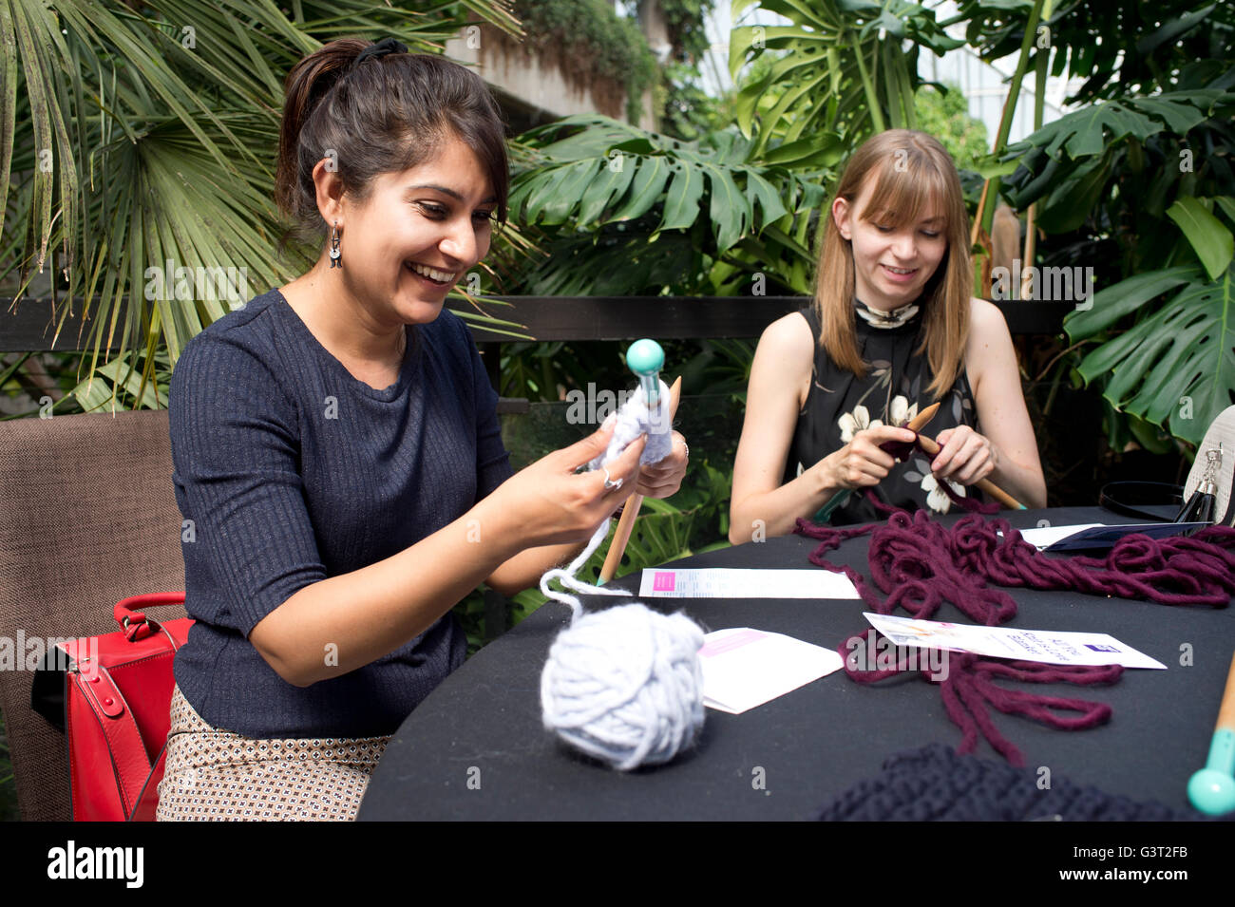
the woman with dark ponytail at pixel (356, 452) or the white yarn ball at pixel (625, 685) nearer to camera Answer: The white yarn ball, by the look of it.
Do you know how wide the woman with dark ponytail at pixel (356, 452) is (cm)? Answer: Close to 46 cm.
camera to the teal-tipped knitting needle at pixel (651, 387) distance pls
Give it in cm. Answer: 98 cm.
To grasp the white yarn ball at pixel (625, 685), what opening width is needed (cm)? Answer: Around 11 cm across.
